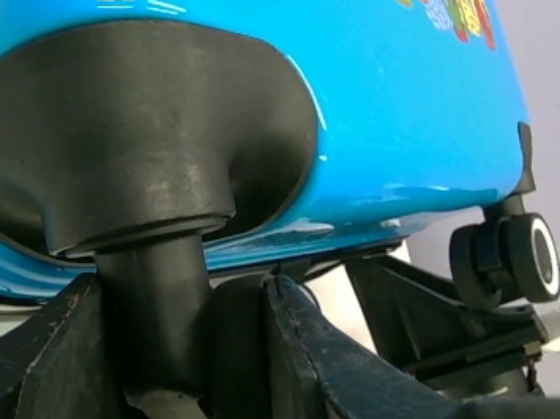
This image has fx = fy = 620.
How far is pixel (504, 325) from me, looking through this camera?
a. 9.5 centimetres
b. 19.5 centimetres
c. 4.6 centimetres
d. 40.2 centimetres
d.
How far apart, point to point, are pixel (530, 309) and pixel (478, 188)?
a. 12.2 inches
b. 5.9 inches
b.
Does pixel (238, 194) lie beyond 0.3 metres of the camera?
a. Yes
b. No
b.
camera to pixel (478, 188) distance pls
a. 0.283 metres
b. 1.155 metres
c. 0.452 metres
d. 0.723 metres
a.
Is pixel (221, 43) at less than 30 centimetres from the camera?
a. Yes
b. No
a.
